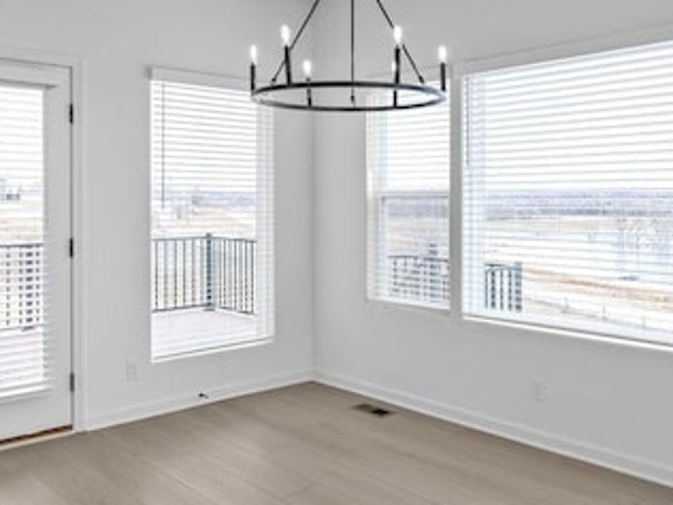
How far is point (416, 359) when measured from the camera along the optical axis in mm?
4964

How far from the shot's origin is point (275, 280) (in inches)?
218

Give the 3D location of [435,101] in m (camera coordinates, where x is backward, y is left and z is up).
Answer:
(-2.94, -0.41, 0.63)

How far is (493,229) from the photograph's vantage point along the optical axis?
176 inches

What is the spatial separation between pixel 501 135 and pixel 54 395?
3.13 m

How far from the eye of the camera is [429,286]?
16.1ft

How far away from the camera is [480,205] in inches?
179

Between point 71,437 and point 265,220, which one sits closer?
point 71,437

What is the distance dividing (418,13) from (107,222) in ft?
8.00

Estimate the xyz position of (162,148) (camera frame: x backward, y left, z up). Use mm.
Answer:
(-4920, 1146, 704)

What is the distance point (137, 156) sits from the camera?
480 centimetres

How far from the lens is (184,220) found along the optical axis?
504 cm

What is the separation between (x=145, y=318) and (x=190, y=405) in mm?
694

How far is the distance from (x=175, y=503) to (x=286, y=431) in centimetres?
111

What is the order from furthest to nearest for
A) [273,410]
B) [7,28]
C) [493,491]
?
[273,410]
[7,28]
[493,491]

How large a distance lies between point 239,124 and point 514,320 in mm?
2407

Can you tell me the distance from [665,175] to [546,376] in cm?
133

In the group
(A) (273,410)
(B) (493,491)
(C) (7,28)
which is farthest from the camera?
(A) (273,410)

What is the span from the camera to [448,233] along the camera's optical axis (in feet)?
15.6

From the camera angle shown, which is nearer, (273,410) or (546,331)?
(546,331)

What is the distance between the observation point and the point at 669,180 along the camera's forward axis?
11.6 feet

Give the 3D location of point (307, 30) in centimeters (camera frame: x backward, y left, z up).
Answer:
(-567, 22, 176)

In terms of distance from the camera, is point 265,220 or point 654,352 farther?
point 265,220
